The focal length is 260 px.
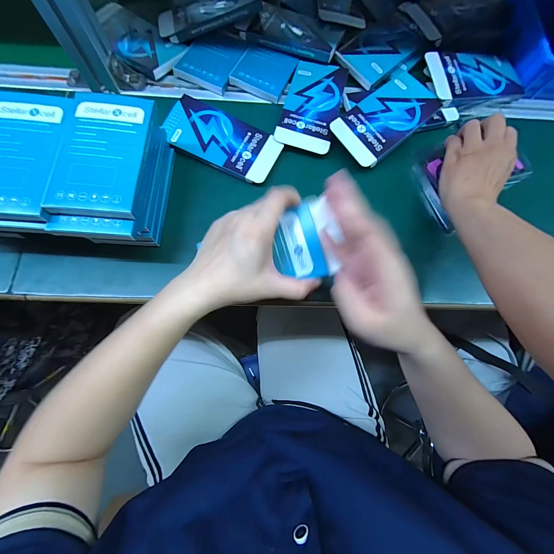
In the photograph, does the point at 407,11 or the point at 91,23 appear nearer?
the point at 91,23

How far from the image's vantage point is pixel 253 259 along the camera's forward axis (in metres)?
0.234

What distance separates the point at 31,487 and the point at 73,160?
11.21 inches

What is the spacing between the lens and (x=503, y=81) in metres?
0.387

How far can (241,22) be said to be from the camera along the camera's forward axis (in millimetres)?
387

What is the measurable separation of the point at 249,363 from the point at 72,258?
1.333 ft

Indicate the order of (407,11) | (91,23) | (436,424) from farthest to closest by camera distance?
(407,11) > (91,23) > (436,424)

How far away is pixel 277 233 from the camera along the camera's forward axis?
268 millimetres

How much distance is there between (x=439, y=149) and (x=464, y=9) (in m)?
0.245

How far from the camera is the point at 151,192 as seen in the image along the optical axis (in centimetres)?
28.8

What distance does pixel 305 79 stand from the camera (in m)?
0.383

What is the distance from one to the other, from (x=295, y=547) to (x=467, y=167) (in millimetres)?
402

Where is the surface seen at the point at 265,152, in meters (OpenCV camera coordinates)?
(-0.015, -0.167, 0.346)

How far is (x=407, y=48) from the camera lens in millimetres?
388

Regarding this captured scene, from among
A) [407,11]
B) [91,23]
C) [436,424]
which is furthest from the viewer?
[407,11]

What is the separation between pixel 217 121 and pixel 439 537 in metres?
0.466

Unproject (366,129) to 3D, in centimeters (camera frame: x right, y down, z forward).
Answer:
(12.2, -19.9, 34.8)

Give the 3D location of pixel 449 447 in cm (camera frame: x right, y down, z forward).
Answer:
(18.5, 18.3, 27.6)

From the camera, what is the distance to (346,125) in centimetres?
34.3

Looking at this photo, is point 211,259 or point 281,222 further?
point 281,222

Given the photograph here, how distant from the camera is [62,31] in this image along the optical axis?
30.1 centimetres

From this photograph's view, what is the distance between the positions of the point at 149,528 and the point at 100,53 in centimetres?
51.1

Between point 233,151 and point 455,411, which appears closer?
point 455,411
